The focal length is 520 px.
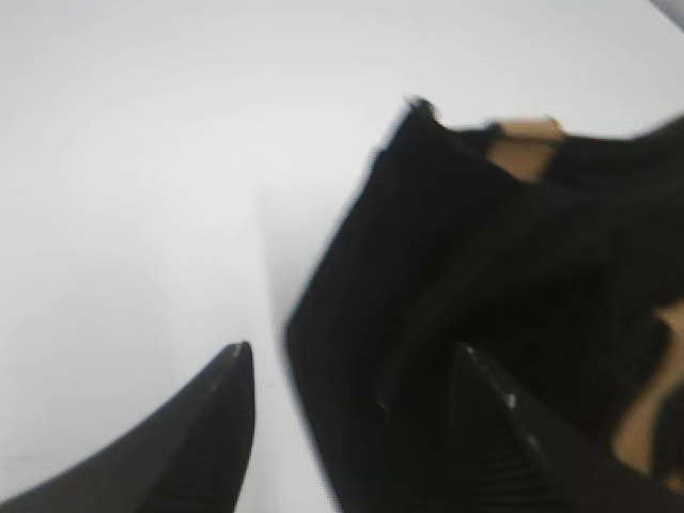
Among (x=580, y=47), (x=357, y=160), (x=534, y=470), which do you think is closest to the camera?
(x=534, y=470)

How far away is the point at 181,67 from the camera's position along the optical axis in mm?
436

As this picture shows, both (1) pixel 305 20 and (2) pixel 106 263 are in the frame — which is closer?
(2) pixel 106 263

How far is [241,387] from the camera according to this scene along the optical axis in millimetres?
102

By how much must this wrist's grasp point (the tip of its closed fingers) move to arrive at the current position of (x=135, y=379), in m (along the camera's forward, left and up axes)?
(0.153, 0.111, -0.039)

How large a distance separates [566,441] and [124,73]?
1.411ft

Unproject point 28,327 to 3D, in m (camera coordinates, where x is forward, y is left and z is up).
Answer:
(0.281, 0.168, -0.046)

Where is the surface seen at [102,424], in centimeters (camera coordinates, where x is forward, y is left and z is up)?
(25.7, 11.8, -8.9)

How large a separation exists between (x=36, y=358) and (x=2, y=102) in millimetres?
207

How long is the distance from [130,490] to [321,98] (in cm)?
40.9

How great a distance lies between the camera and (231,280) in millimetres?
316

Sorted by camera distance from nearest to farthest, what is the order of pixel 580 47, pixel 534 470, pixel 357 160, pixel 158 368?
pixel 534 470 < pixel 158 368 < pixel 357 160 < pixel 580 47

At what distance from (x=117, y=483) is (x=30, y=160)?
34.7 centimetres

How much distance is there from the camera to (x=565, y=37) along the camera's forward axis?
1.944 ft

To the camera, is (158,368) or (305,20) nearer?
(158,368)

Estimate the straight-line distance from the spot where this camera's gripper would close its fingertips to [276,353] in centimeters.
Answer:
17.5

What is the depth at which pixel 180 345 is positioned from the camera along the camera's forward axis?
11.33 inches

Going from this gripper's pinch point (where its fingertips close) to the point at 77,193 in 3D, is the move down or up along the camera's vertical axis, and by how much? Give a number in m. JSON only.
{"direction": "up", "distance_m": 0.063}

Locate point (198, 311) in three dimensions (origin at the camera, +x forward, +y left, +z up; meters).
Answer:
(0.301, 0.084, -0.040)

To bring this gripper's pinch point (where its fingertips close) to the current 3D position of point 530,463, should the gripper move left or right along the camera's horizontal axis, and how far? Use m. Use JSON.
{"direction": "right", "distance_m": 0.024}

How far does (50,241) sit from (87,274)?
1.33 inches

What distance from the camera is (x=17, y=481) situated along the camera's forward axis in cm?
23.5

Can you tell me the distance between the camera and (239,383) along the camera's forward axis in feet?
0.330

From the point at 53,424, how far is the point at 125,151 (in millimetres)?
191

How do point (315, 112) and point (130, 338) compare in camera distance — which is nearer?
point (130, 338)

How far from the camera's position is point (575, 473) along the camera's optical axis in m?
0.072

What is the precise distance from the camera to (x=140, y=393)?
0.882 ft
